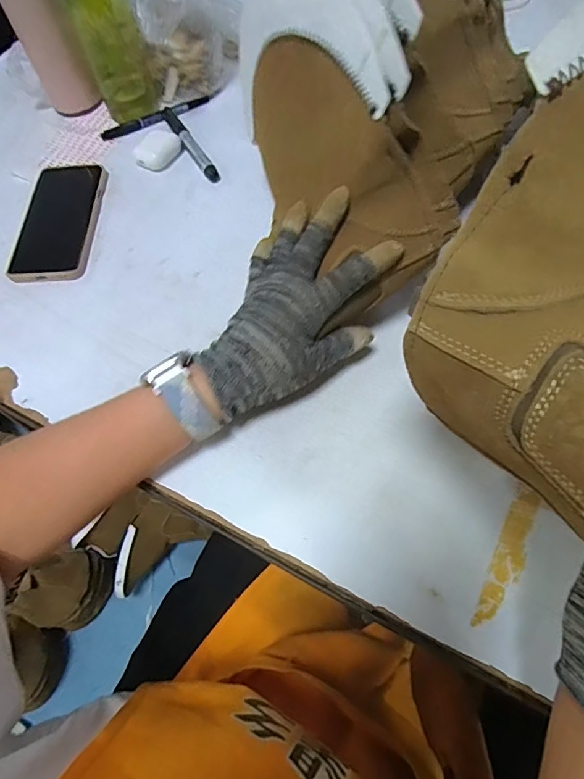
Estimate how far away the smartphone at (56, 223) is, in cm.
51.4
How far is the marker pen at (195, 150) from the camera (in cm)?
55.9
